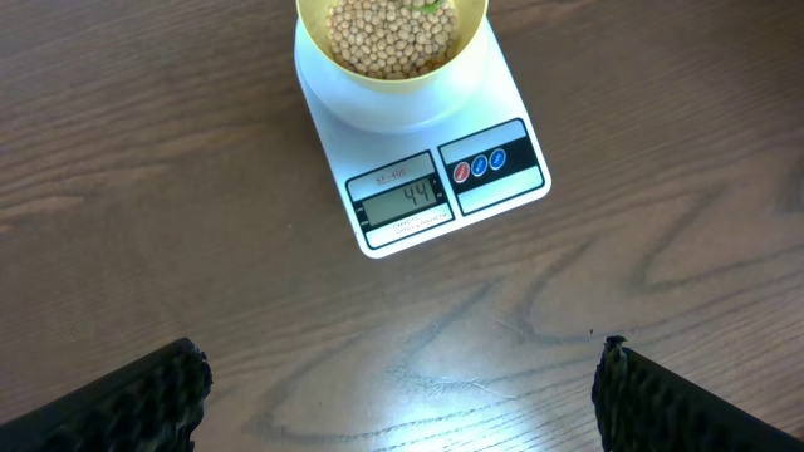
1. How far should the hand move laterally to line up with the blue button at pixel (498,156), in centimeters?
Right: 7.0 centimeters
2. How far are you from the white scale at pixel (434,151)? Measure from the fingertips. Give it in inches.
8.9 inches
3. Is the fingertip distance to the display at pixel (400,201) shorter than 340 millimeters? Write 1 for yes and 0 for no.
1
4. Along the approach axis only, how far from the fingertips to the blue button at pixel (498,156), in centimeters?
22.6 centimeters
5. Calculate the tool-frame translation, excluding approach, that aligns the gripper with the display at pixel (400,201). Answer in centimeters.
Left: 0.3 centimeters and down: 4.4 centimeters
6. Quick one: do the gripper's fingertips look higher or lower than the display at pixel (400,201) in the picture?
Lower
